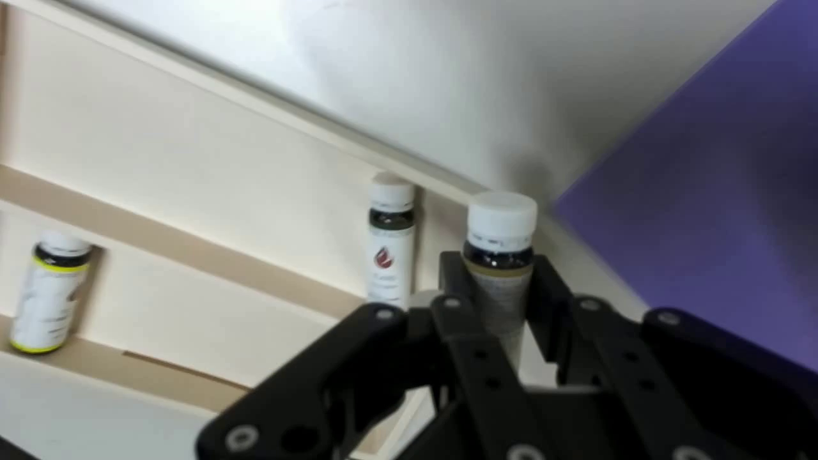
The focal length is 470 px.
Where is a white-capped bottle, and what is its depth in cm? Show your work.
Pixel: (498, 253)
Edges: (472, 276), (529, 281)
Size in pixels = sqrt((529 - 472)^2 + (281 - 276)^2) = 57 px
Real size: about 1.9 cm
Depth = focal length * real size / size in pixels = 470 * 1.9 / 57 = 15.7 cm
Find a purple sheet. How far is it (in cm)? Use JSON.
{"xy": [691, 209], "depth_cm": 25.4}
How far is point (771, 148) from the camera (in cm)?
24.2
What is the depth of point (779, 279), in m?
0.274
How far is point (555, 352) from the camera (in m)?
0.137
